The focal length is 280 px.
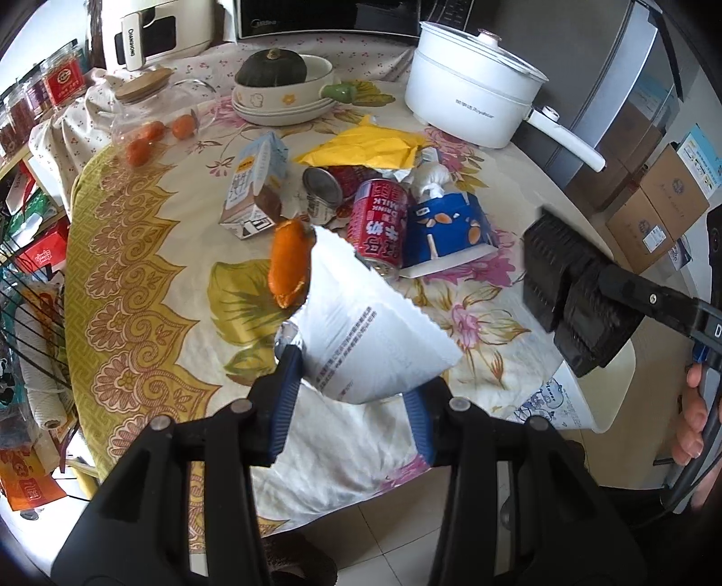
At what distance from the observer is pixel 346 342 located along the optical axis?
0.286 feet

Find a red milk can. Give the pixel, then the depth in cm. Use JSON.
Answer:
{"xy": [381, 226], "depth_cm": 21.9}

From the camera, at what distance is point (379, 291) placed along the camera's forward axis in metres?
0.080

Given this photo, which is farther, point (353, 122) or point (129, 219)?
point (353, 122)

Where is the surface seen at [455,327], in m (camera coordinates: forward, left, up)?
(0.239, -0.098, -0.040)

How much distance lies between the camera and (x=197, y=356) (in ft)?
0.652

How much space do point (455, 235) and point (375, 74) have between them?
1.547 ft

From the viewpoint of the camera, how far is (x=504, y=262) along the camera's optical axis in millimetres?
280

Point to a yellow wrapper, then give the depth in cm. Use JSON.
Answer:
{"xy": [366, 144], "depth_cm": 20.5}

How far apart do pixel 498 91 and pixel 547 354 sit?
0.357 m

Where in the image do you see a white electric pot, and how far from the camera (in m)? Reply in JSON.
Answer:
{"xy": [474, 99], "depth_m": 0.312}

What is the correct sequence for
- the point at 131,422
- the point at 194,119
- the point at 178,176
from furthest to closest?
the point at 194,119, the point at 178,176, the point at 131,422

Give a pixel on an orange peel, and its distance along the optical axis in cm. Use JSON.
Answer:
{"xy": [289, 266], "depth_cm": 22.0}

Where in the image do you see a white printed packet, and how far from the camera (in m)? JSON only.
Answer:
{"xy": [370, 334], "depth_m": 0.082}

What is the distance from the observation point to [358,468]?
0.175 metres

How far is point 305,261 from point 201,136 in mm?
291

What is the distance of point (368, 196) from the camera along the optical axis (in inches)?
9.23

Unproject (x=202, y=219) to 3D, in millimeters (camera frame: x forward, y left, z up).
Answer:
(261, 156, 69)

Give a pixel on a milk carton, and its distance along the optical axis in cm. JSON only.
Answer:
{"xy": [255, 189], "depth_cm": 22.1}

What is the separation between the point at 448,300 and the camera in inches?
9.93

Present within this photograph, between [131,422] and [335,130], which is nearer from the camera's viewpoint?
[131,422]

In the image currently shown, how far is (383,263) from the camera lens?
0.212 metres

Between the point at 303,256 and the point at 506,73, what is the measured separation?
14.71 inches
